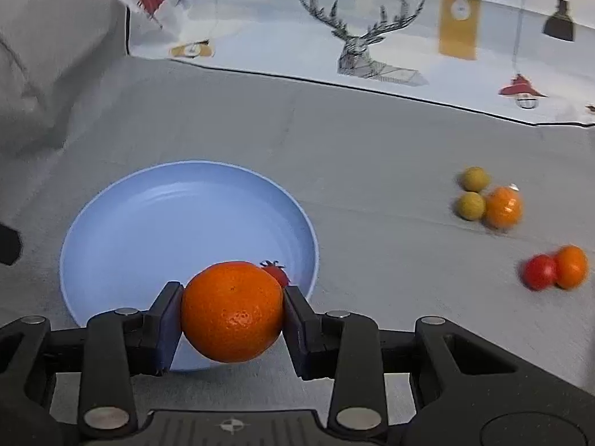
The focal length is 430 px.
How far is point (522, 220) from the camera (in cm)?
34.7
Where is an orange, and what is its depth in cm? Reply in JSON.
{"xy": [231, 312], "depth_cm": 11.7}
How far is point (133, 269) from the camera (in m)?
0.327
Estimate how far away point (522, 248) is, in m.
0.326
